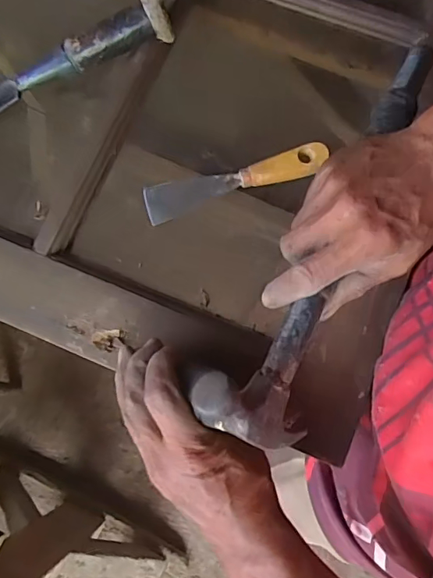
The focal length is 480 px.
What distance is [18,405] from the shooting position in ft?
4.076

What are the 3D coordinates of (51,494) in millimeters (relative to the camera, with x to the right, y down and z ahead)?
(-398, 497, 1179)

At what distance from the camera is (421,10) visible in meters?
0.474

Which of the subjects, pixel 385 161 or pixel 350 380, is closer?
pixel 385 161

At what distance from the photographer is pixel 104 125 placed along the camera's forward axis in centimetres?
46.5

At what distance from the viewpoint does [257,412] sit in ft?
0.954

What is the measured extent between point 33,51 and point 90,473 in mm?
970

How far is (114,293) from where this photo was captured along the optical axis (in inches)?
16.52

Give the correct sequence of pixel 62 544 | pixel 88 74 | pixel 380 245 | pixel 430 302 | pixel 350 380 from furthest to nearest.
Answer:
pixel 62 544 → pixel 88 74 → pixel 350 380 → pixel 430 302 → pixel 380 245

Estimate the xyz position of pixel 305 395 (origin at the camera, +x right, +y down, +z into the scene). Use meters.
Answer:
(0.072, 0.087, 0.392)

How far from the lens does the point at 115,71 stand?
1.507ft

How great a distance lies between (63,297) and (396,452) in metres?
0.293

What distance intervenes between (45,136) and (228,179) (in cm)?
17.9

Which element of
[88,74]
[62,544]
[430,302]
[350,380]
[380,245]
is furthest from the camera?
[62,544]

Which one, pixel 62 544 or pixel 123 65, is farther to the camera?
pixel 62 544

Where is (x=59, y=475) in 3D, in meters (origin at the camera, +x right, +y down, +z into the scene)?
(-0.390, 0.464, 1.211)

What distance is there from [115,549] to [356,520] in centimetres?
76.1

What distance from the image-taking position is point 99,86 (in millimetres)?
462

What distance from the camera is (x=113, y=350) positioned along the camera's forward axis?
41.1 cm

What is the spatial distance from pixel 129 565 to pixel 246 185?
0.931 metres

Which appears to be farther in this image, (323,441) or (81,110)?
(81,110)

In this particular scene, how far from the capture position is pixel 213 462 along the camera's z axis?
0.317 metres

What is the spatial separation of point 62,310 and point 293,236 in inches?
8.56
